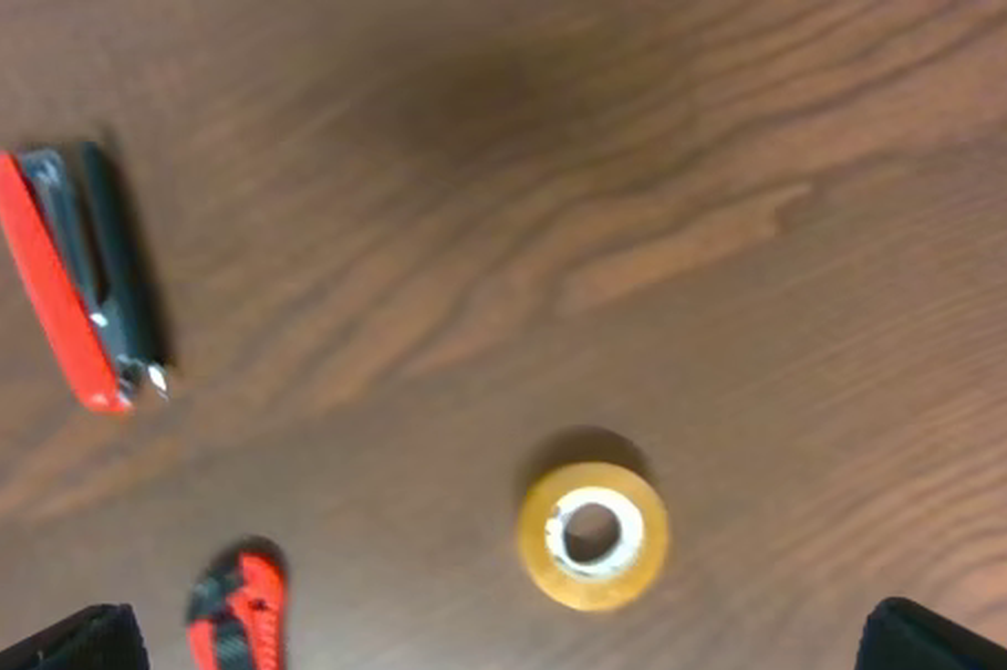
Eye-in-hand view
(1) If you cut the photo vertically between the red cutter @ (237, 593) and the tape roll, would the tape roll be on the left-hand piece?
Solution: no
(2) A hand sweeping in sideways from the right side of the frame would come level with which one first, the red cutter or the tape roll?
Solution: the tape roll
